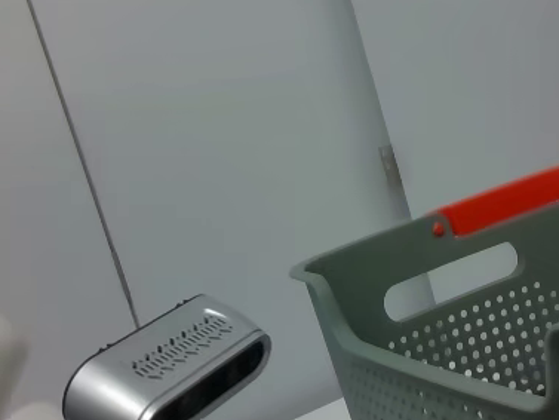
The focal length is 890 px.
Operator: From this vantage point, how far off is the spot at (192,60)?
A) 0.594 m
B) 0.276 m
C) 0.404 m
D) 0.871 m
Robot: D
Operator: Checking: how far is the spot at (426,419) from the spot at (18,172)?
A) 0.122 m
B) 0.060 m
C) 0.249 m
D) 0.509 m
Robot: D
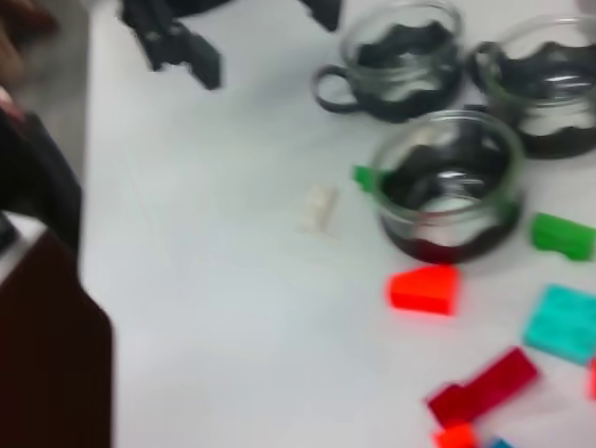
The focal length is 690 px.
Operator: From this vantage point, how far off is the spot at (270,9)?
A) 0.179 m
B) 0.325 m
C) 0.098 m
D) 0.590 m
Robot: D
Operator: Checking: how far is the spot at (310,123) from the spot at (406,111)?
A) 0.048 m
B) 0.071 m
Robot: B
